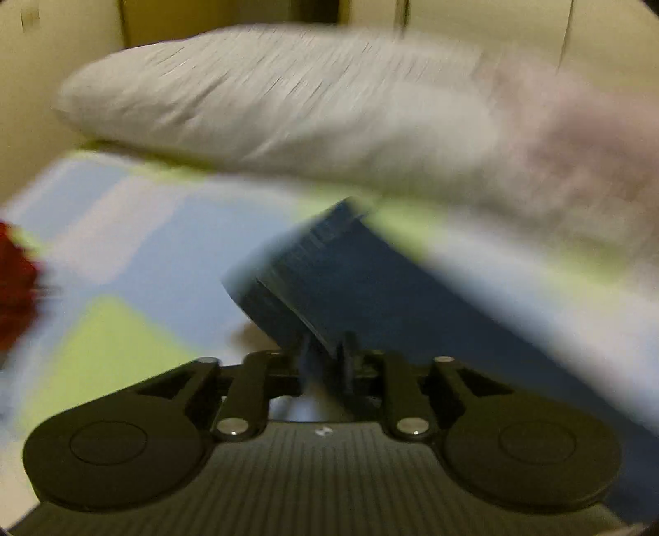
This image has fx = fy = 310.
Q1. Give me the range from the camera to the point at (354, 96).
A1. Around 307 millimetres

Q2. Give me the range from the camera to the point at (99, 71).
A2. Around 408 millimetres

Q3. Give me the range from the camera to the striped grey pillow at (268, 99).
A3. Around 329 millimetres

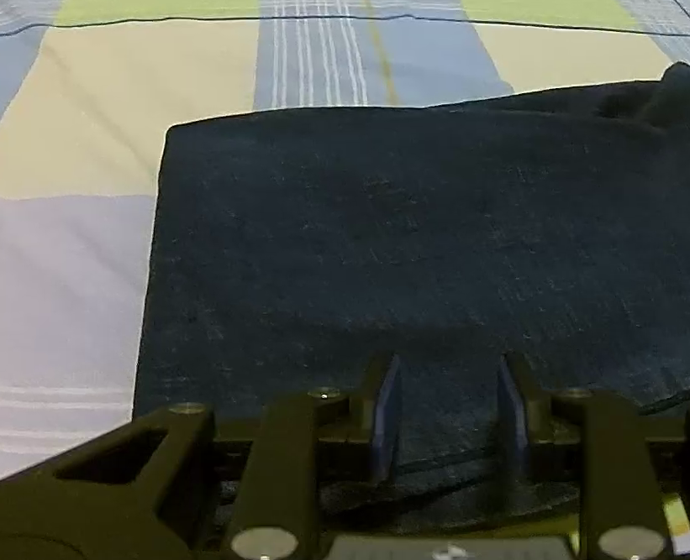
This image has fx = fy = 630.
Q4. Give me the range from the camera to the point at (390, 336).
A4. Around 202 millimetres

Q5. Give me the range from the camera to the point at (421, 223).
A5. Around 235 millimetres

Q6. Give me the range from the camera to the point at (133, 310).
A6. Around 230 millimetres

